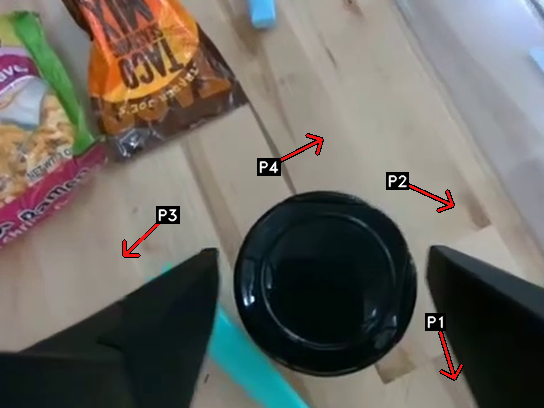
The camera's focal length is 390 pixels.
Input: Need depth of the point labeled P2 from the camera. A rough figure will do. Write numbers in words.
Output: Twenty centimetres.
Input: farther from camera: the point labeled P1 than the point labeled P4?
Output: No.
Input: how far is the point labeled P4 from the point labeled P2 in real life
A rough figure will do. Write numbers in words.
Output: Eight centimetres.
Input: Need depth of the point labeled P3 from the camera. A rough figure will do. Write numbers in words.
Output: Twenty centimetres.
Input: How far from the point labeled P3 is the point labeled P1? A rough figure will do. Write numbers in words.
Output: Seventeen centimetres.
